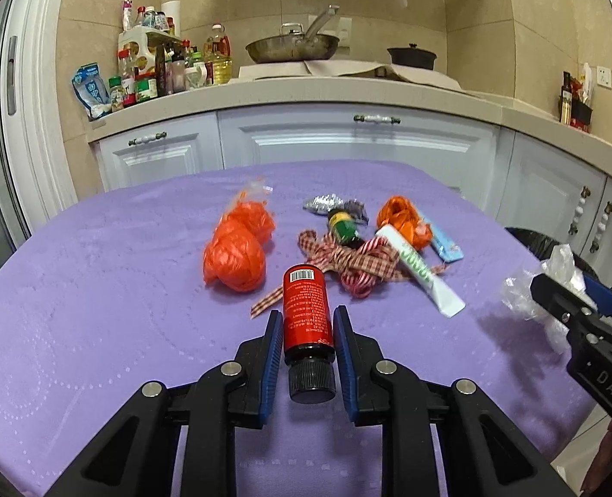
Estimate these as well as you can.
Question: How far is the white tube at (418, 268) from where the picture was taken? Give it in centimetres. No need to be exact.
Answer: Somewhere near 19 centimetres.

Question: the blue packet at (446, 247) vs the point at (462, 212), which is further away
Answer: I'd go with the point at (462, 212).

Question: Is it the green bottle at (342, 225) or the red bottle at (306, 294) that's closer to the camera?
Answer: That's the red bottle.

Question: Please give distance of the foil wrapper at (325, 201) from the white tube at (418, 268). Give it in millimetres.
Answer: ~144 millimetres

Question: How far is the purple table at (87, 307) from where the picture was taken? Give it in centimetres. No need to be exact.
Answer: 17 centimetres.

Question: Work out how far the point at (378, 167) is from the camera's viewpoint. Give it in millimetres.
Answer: I'd estimate 445 millimetres.

